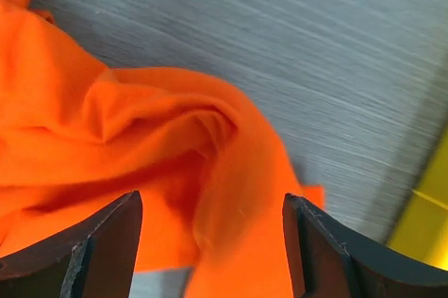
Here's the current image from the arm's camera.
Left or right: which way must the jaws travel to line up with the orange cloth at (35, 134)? left
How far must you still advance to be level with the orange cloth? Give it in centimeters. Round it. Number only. 4
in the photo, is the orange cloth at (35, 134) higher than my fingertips yes
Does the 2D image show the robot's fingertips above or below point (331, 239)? above
